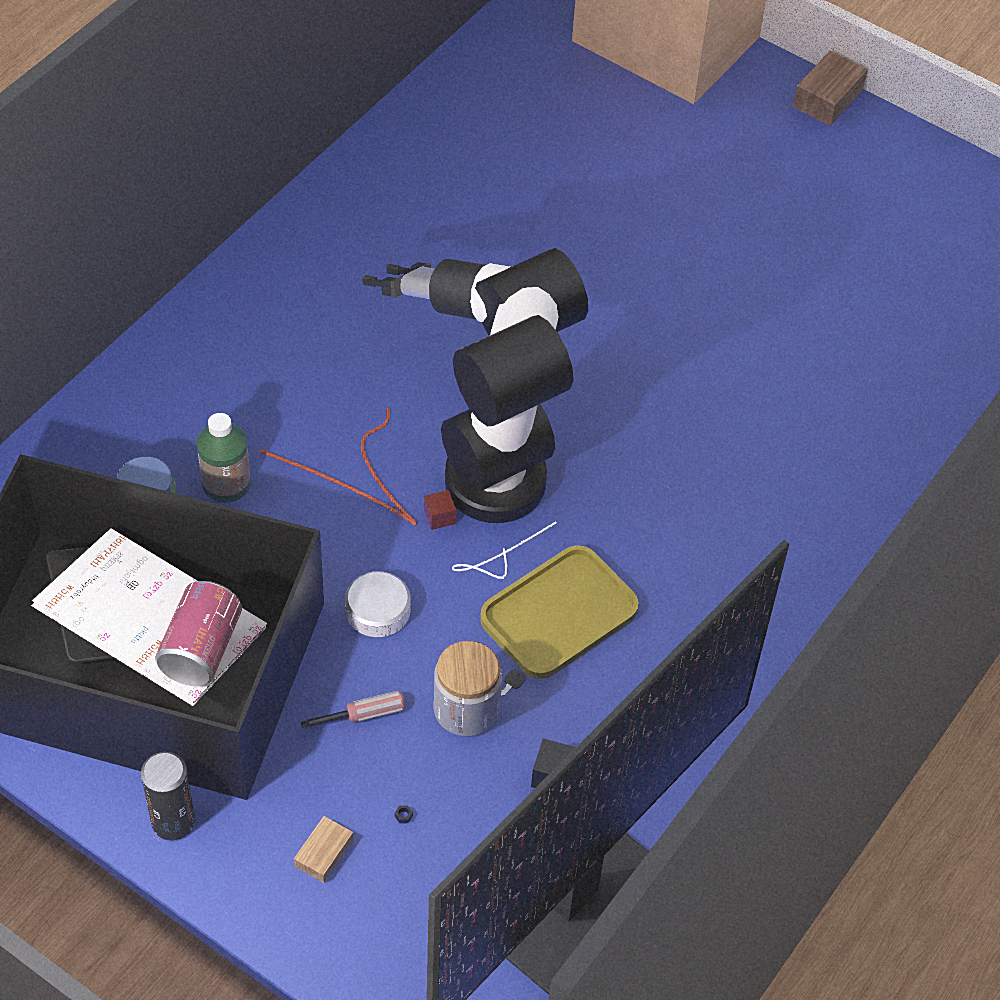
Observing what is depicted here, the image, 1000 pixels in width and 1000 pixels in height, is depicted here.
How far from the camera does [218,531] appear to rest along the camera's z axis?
2.734m

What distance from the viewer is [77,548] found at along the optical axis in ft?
9.107

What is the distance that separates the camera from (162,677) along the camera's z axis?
2597 millimetres

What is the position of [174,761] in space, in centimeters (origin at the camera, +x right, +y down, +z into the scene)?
(-38.2, 30.7, 252.1)

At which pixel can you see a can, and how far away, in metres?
(168, 795), 2.512 metres

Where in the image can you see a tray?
(558, 611)

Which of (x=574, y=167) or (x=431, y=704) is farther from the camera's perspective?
(x=574, y=167)

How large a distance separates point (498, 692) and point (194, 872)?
1.405ft

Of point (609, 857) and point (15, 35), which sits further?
point (15, 35)

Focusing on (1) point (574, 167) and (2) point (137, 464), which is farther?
(1) point (574, 167)

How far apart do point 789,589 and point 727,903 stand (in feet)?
1.726

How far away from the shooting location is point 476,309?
286.9 cm

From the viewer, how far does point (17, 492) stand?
8.976 feet

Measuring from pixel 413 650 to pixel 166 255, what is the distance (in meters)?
0.710

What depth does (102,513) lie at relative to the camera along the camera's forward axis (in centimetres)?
277.7

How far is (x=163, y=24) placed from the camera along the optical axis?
9.048 feet

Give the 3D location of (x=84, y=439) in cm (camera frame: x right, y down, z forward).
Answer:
(-57.2, -8.3, 295.6)

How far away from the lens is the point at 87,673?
107.77 inches

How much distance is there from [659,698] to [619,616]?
56.4 centimetres
